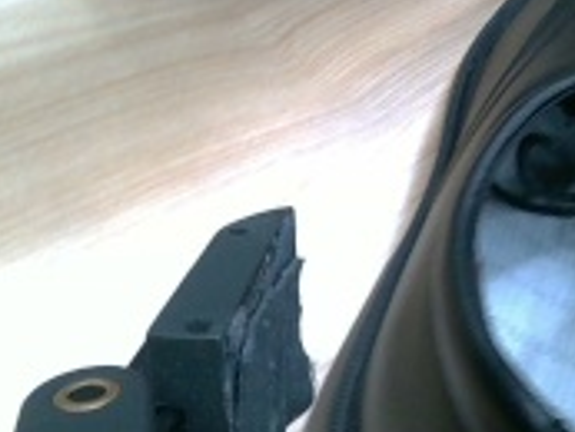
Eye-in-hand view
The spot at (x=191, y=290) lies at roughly 8.4 centimetres from the camera.
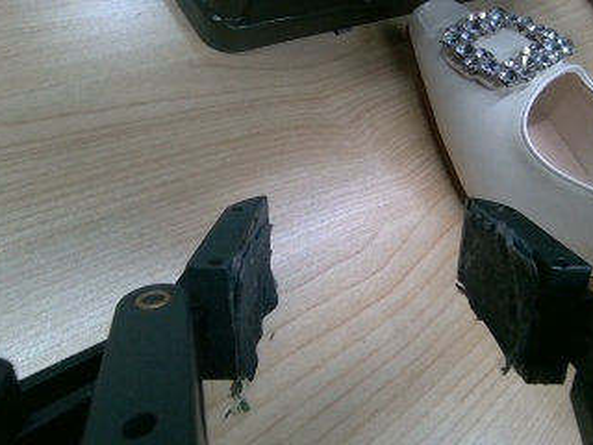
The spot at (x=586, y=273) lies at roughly 6.5 centimetres from the camera.
